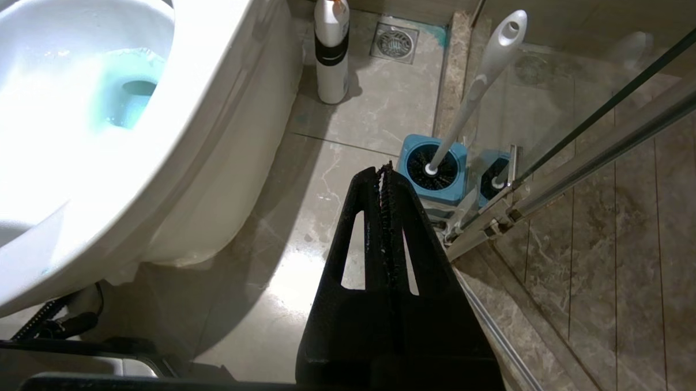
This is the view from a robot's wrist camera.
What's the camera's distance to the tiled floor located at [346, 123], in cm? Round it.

78cm

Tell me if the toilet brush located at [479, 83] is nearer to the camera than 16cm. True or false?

false

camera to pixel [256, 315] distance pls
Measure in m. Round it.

0.64m

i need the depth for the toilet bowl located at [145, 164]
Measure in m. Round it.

0.30m

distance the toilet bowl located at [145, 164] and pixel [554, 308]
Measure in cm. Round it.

66cm

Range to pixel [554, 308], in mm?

640mm

